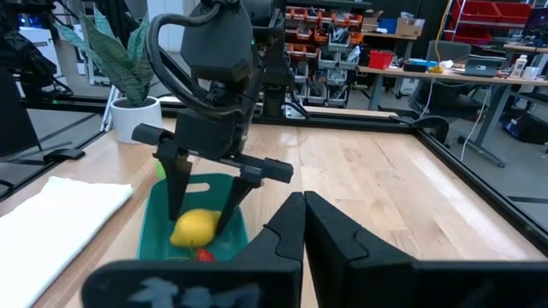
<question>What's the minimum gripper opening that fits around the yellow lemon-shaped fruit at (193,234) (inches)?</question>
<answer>Maybe 1.8 in.</answer>
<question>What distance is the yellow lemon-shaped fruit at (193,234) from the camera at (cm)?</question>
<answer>Maybe 30.3 cm.</answer>
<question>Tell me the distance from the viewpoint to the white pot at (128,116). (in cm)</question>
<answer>It's about 54.5 cm away.</answer>
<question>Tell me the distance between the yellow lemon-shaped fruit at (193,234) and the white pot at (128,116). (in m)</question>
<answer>Looks like 0.354 m.</answer>
